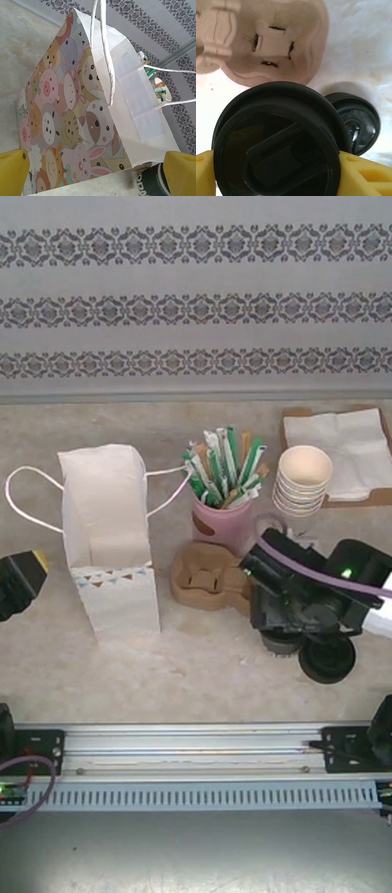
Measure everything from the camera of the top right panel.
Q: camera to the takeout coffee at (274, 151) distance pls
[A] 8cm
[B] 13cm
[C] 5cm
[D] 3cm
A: [A] 8cm
